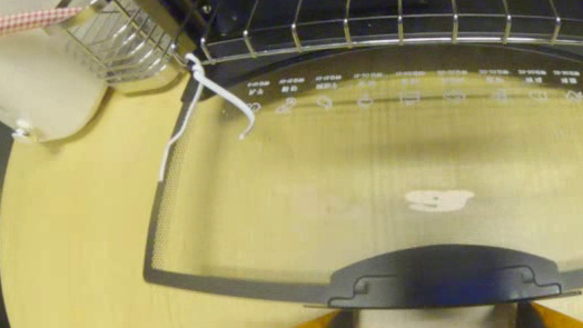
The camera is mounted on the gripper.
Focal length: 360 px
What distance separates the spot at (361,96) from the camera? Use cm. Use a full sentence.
The distance between the lens and the spot at (361,96) is 19 centimeters.
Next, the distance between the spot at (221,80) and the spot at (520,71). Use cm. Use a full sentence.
Taking depth into account, the spot at (221,80) and the spot at (520,71) are 17 centimeters apart.
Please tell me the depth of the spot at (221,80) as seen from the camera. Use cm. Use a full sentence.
The spot at (221,80) has a depth from the camera of 20 centimeters.
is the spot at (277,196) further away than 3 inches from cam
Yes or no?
yes
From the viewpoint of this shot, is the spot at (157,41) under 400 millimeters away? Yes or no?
yes
